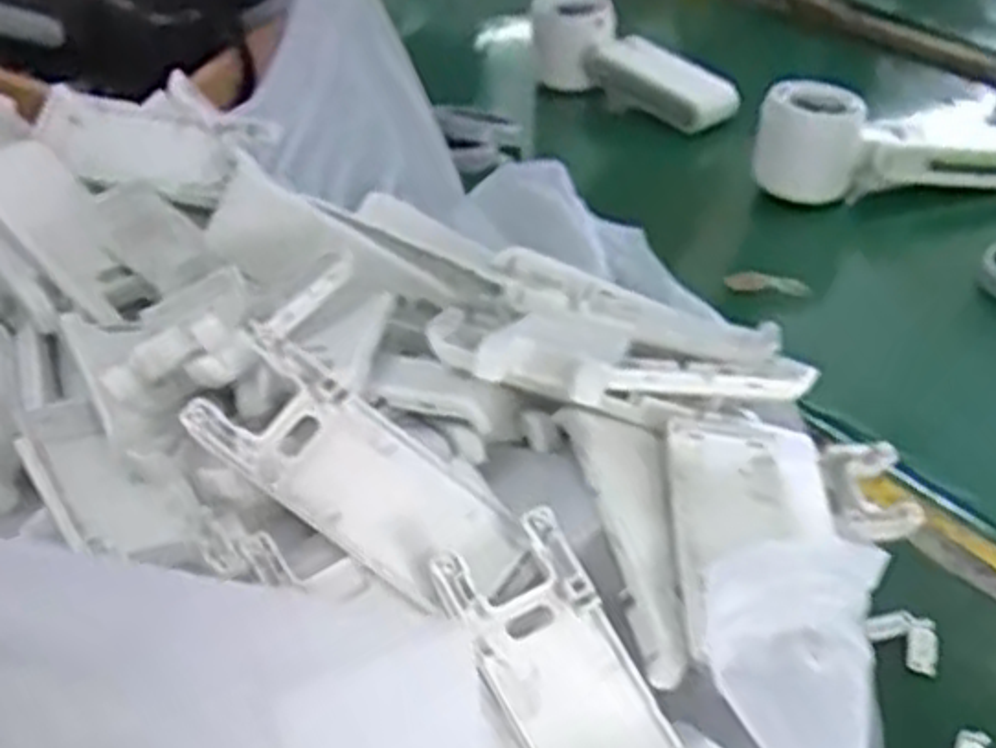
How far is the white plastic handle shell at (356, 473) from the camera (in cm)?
33.4
